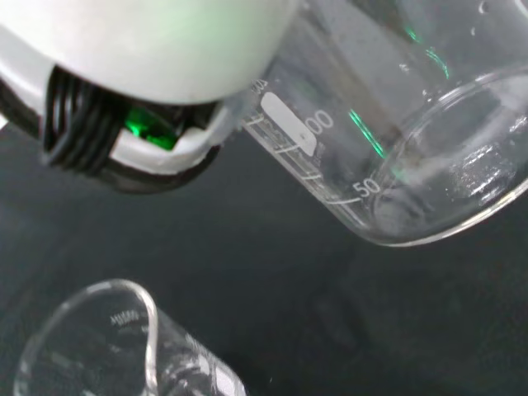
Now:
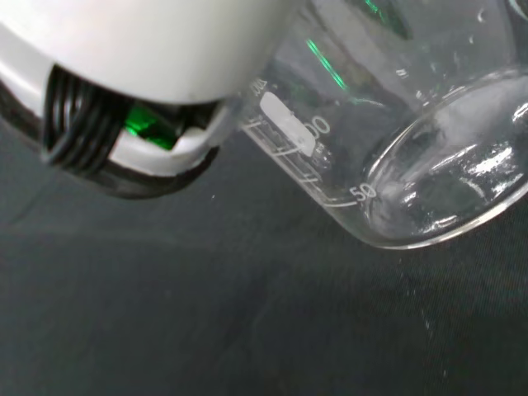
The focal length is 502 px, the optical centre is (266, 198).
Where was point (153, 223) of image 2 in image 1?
[255, 194]
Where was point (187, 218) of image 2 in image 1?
[284, 196]
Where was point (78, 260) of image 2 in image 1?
[192, 212]
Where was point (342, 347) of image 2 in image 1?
[405, 306]
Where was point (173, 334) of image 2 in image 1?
[279, 280]
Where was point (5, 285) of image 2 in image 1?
[127, 221]
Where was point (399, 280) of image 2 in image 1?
[446, 270]
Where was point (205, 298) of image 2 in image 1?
[302, 259]
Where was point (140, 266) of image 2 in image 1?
[247, 226]
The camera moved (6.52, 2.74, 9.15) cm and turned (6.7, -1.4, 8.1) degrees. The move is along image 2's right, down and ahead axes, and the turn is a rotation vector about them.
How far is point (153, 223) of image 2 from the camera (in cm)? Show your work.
In image 1: (255, 194)
Lens distortion: small
With the camera's turn undone = (255, 194) rotated by (-6.7, 1.4, -8.1) degrees = (271, 253)
Disparity in x = 271 - 153 = 118 px
Pixels from centre = 271 - 266 = 5 px
Depth = (focal length * move right - pixels from centre * move ahead) / disparity = (502 * 6.52 - 5 * 9.15) / 118 = (3273.04 - 45.75) / 118 = 3227.29 / 118 = 27.3 cm
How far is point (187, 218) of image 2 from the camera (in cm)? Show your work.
In image 1: (284, 196)
Lens distortion: small
With the camera's turn undone = (284, 196) rotated by (-6.7, 1.4, -8.1) degrees = (300, 251)
Disparity in x = 300 - 187 = 113 px
Pixels from centre = 300 - 266 = 34 px
Depth = (focal length * move right - pixels from centre * move ahead) / disparity = (502 * 6.52 - 34 * 9.15) / 113 = (3273.04 - 311.1) / 113 = 2961.94 / 113 = 26.2 cm
